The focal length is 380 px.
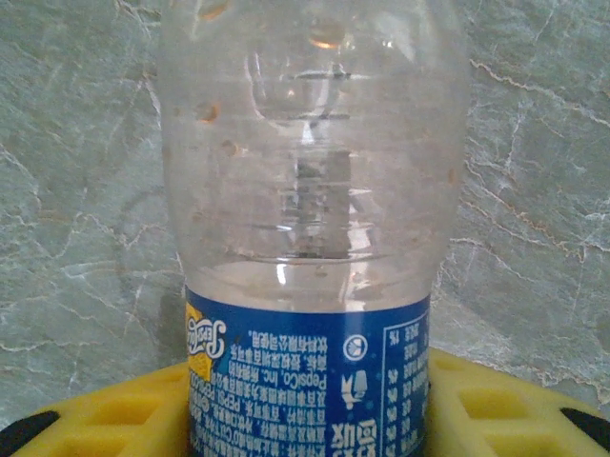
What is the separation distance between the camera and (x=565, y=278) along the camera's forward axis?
0.424 feet

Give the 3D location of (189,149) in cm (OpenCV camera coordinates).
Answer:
(-3.3, -2.4, 11.2)

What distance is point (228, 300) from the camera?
0.06 meters

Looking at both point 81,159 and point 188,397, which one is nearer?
point 188,397

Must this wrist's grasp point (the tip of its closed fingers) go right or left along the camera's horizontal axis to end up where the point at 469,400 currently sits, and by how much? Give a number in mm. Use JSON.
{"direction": "right", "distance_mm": 30}

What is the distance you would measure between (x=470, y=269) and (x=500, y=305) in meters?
0.02

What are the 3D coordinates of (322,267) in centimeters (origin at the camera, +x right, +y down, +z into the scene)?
(0.4, 0.6, 6.4)

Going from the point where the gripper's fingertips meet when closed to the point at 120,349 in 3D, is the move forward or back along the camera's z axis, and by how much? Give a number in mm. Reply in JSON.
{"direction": "forward", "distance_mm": 18}

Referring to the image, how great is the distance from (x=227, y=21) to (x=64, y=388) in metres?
0.12

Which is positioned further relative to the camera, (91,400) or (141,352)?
(141,352)

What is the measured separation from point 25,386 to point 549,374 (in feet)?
0.55

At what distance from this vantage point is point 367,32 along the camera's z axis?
118 mm

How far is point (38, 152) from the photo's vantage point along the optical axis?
10.8 cm

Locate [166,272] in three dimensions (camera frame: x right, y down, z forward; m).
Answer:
(-0.040, 0.013, 0.113)

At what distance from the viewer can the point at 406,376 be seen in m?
0.06

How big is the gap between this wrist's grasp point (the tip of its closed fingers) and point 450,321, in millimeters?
58

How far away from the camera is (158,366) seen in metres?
0.11

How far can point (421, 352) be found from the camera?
0.07 metres

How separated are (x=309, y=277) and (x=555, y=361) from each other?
0.12m

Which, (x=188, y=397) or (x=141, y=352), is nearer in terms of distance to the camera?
(x=188, y=397)

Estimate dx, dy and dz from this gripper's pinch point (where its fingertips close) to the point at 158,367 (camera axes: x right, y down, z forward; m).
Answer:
(-0.044, 0.007, 0.019)

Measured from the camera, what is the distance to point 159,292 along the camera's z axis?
11.3cm

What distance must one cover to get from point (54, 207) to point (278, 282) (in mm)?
84

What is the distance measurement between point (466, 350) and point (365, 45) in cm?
10.5

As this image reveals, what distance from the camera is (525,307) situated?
5.02 inches
